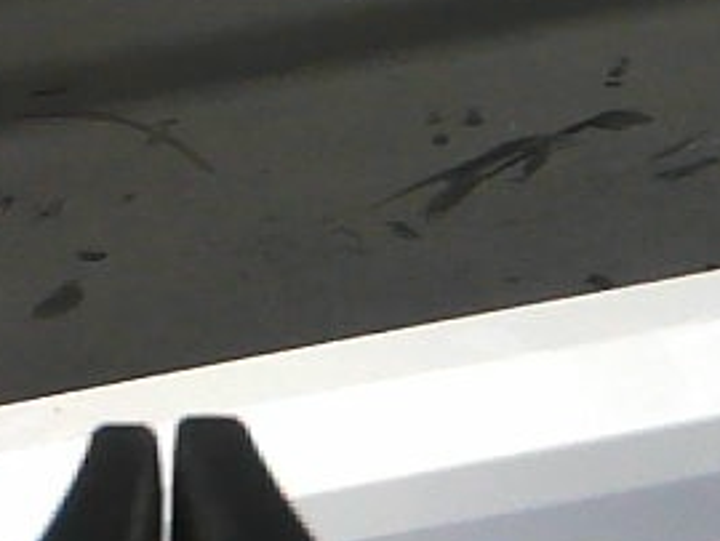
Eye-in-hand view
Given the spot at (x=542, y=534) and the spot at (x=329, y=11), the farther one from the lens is the spot at (x=329, y=11).
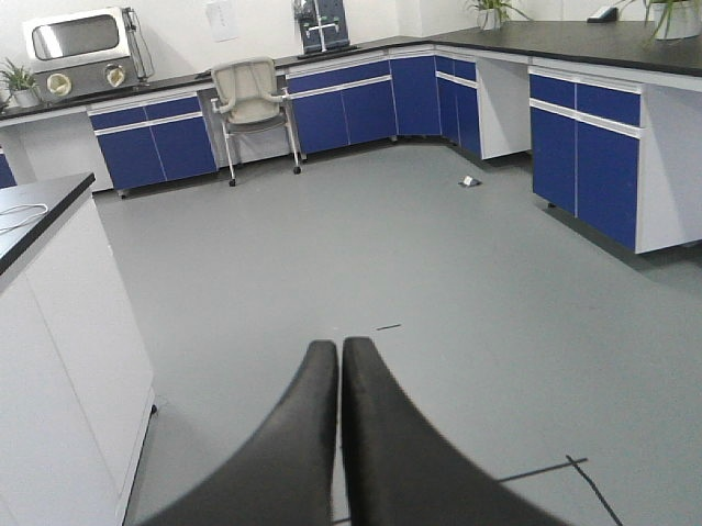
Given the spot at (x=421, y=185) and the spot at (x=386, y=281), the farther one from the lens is the spot at (x=421, y=185).
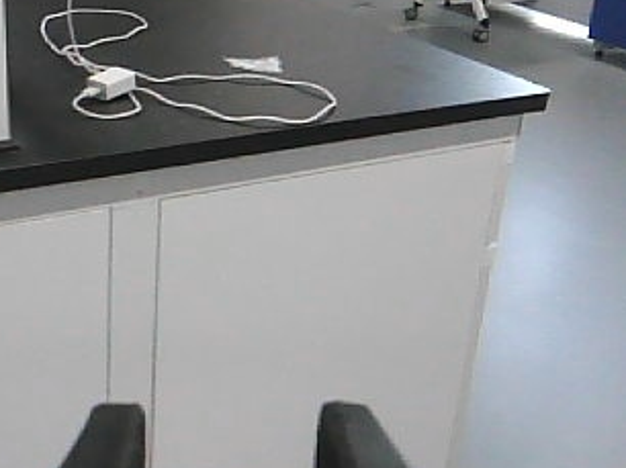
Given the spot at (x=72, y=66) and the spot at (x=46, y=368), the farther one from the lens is the spot at (x=72, y=66).
